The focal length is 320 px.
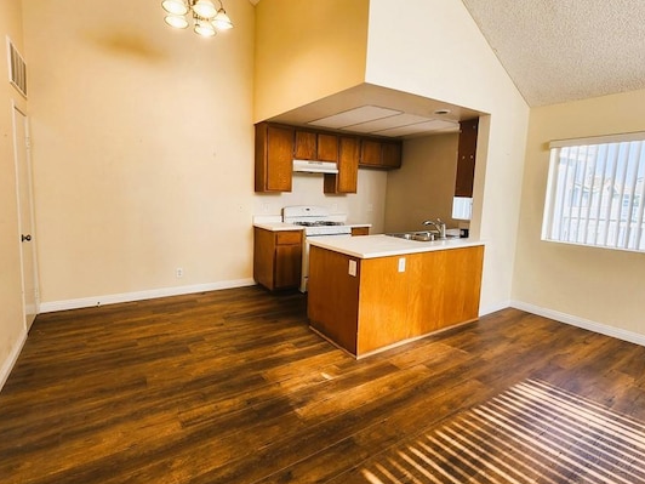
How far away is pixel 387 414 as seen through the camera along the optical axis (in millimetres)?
2190

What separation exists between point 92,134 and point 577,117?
5270 millimetres

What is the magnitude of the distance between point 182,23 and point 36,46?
1705mm

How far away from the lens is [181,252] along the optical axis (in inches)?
160

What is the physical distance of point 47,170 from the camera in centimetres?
312

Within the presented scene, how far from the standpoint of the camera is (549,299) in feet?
13.3

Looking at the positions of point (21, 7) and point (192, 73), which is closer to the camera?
point (21, 7)

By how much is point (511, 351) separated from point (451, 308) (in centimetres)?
61

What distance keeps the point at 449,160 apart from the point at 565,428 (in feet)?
12.8

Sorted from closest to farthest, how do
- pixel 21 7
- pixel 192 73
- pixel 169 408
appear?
pixel 169 408, pixel 21 7, pixel 192 73

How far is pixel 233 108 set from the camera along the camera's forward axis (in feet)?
13.6

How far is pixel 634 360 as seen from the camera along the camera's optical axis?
314 cm

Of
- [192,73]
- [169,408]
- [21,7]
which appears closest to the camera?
[169,408]

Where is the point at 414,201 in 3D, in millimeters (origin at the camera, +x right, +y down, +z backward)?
(1579, -721, -5770)

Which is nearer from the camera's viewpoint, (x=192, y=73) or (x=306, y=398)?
(x=306, y=398)

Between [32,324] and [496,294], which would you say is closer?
[32,324]

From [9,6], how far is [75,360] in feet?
9.93

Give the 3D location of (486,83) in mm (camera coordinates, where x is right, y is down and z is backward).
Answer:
(1681, -1651, -3380)

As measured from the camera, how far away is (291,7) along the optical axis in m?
3.34

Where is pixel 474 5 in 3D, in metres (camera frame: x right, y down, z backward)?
(1.38, -2.17, -2.94)

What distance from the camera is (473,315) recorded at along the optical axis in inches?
151

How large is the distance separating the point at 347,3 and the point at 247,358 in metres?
3.06

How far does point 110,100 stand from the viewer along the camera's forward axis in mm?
3323
